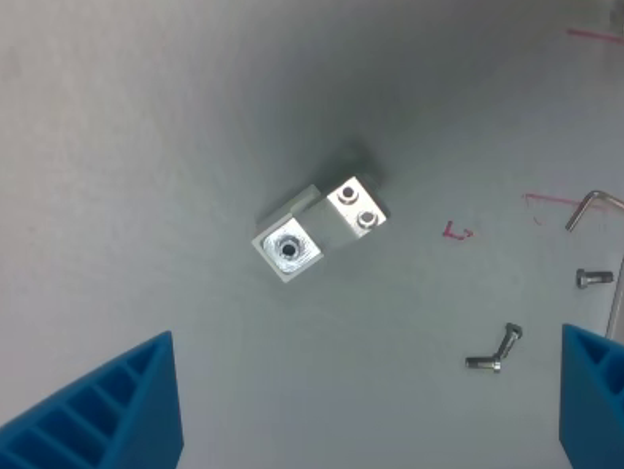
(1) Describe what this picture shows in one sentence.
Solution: A view from above of a grey surface with a silver metal part near the middle, some loose hardware and red marks on the right, and blue gripper fingers at the lower corners.
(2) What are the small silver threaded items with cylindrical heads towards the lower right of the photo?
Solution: Small metal screws
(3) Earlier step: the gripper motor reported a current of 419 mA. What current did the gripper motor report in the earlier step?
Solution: The gripper motor reported a current of 419 mA.
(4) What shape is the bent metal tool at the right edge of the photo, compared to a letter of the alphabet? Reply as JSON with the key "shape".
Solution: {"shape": "L"}
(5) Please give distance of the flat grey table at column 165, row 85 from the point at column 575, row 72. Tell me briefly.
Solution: About 5.4 inches, straight-line.
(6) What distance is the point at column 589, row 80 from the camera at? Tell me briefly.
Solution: I'd estimate 12.8 inches.
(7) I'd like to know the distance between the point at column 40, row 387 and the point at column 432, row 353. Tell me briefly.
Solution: That's roughly 5.9 inches.
